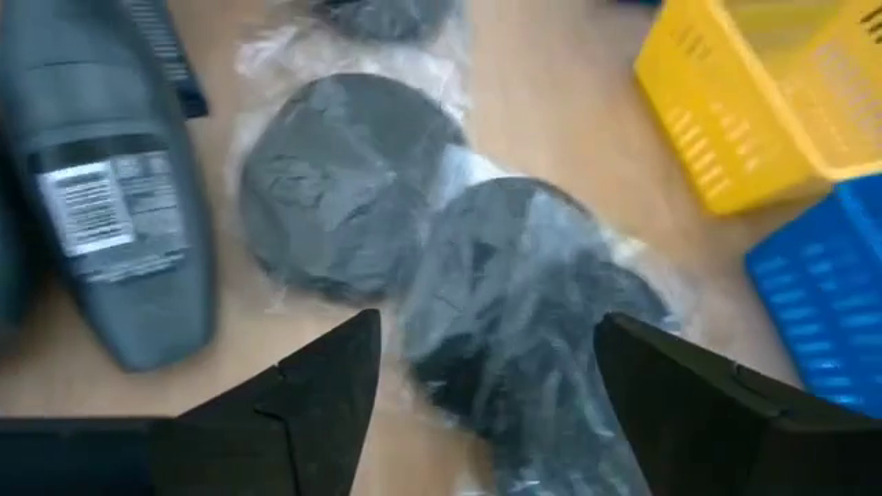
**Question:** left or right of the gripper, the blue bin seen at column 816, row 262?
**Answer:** Right

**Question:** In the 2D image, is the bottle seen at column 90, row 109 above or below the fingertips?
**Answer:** Above

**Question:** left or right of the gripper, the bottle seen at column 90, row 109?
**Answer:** Left

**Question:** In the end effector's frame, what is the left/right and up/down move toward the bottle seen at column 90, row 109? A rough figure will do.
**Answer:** Left 11 centimeters, up 5 centimeters

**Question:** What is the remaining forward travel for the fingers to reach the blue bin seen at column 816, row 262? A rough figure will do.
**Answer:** Around 6 centimeters

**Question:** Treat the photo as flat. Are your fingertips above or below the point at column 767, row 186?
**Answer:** Below

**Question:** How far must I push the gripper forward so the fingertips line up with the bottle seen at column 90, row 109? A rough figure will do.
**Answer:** Around 3 centimeters

